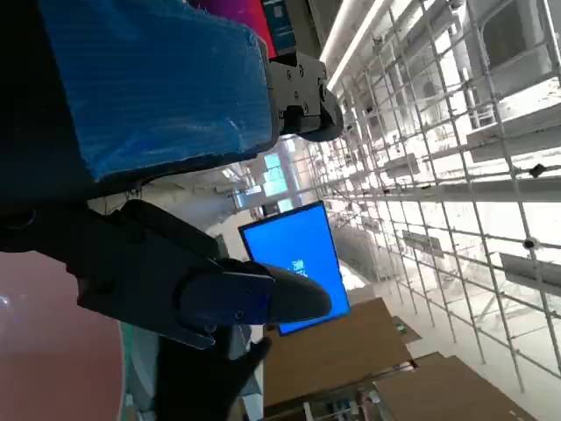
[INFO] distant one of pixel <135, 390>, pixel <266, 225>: pixel <266, 225>
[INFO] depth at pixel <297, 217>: 142 cm
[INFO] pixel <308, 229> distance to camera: 144 cm
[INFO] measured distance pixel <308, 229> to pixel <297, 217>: 7 cm
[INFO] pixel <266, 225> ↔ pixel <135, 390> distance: 74 cm
